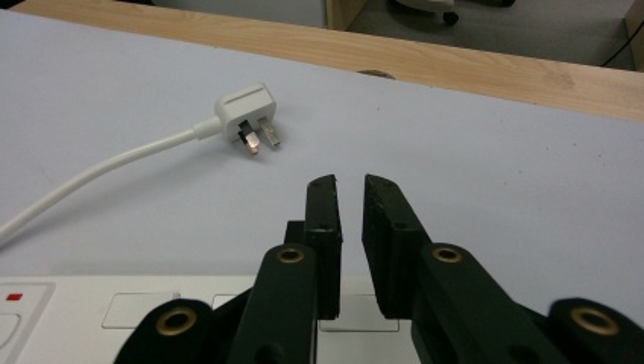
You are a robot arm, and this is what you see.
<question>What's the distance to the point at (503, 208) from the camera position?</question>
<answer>0.180 m</answer>
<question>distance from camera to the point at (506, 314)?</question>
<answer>0.054 m</answer>
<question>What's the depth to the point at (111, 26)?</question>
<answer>0.408 m</answer>
